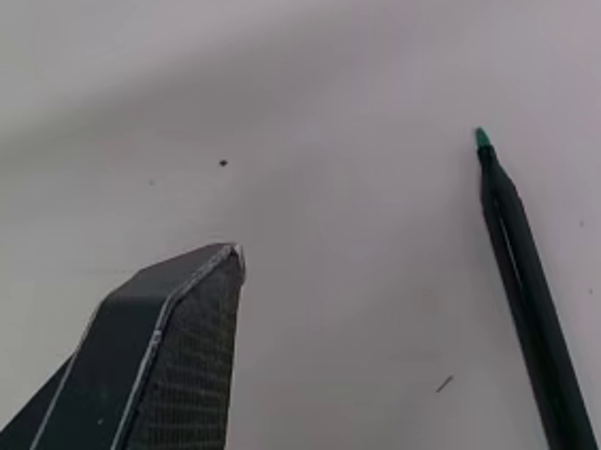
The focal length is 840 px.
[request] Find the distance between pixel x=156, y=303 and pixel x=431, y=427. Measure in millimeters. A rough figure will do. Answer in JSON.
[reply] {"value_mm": 124}
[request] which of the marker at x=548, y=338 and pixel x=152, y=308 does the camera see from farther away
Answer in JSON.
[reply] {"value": "marker at x=548, y=338"}
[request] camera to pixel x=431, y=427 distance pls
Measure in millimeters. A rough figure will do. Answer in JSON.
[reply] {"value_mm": 186}
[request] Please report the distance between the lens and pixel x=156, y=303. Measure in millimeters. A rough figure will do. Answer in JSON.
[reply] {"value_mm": 76}
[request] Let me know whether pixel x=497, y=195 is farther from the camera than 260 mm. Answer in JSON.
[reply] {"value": false}
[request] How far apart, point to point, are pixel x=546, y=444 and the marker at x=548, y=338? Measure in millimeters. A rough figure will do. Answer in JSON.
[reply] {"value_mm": 24}
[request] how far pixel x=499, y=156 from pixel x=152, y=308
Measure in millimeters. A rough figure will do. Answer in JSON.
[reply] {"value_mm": 153}
